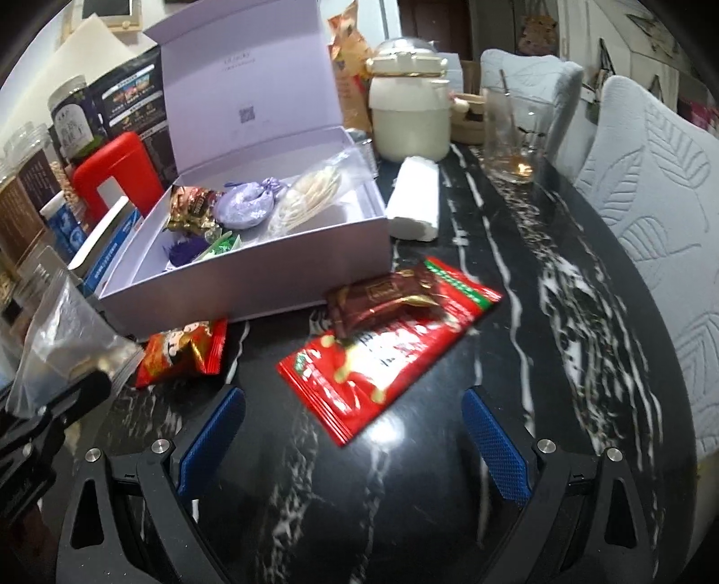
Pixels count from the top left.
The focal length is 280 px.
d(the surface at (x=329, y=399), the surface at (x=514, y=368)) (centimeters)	10.7
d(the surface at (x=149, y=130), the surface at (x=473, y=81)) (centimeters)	83.6
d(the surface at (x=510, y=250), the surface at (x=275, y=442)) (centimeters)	21.8
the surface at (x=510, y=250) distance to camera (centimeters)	19.8
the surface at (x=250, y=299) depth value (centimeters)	17.3
